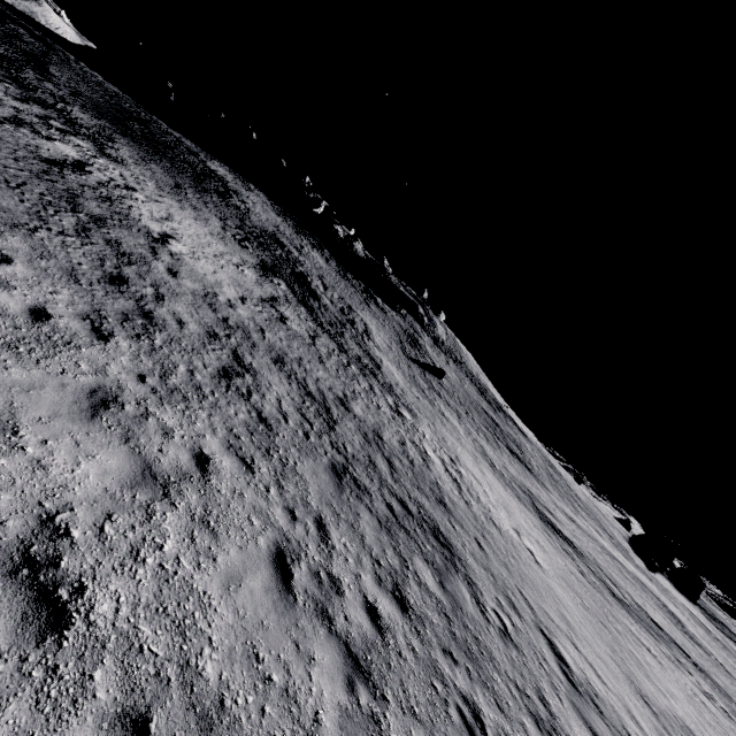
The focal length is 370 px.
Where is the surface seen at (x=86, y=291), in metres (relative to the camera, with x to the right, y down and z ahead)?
(-6.69, -1.82, 8.75)

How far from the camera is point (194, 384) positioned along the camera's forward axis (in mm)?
8711

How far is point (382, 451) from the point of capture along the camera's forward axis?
14.2m

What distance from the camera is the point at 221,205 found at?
31.3m

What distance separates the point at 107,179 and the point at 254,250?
1147 centimetres

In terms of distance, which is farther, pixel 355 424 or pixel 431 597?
pixel 355 424

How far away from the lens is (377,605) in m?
6.81

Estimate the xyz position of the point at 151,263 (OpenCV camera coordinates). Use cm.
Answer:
(-779, -374, 1322)

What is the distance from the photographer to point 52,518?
414 cm

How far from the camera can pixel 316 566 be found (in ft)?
21.4

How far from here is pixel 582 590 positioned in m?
18.7

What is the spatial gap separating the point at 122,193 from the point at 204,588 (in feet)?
63.2

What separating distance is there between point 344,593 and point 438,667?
2194 millimetres

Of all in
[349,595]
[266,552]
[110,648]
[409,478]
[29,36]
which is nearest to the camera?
[110,648]

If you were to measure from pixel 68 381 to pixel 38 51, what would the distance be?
42.7 m

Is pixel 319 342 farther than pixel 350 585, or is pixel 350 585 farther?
pixel 319 342

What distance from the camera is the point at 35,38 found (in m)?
33.0

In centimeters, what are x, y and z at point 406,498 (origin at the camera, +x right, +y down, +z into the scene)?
(126, 428, 1205)

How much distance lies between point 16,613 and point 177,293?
36.5 ft

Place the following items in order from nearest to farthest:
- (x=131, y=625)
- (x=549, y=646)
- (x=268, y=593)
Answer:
(x=131, y=625) → (x=268, y=593) → (x=549, y=646)

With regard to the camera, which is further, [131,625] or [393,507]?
[393,507]

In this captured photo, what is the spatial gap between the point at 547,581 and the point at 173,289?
19026 mm

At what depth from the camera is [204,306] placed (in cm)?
1355
